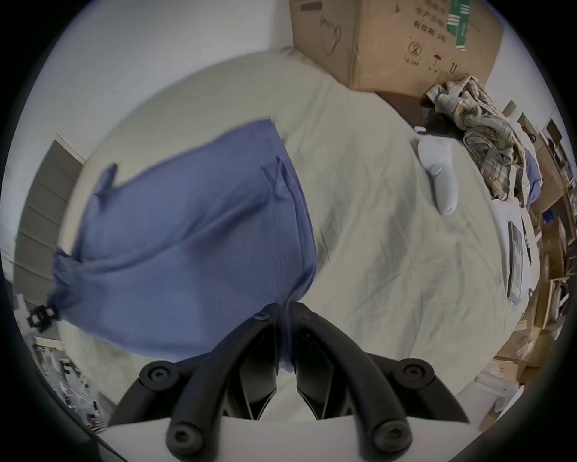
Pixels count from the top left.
How far does pixel <195, 321> lie from the point of view of this shot? Tell me briefly. -> Roughly 16.3cm.
At what distance from the camera does pixel <389, 337> appear? Tell me briefly. -> Approximately 14.2cm.
What is the true 3D distance from pixel <228, 231> to pixel <195, 321>? Tell me briefly. -> Roughly 11.5cm in a straight line.
How far is pixel <399, 198> from pixel <325, 279>? Tell me briefly. -> My estimate is 14.1cm.
What depth would a depth sensor at the camera report for pixel <325, 279>? Tell me briefly. -> Pixel <325, 279> sits about 16.9cm away.
What's the depth of pixel <228, 231> in this frame? Tell me briefly. -> Somewhere near 18.9cm.
What's the depth to pixel <399, 198>? Tell me briefly. -> That's 18.8cm.
